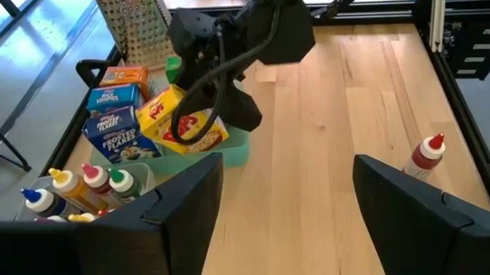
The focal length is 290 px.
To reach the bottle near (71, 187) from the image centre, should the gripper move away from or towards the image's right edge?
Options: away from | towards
away from
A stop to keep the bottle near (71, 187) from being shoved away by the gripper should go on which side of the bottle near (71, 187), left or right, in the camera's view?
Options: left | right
left
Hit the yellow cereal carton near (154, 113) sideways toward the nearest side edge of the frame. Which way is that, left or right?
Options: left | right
left
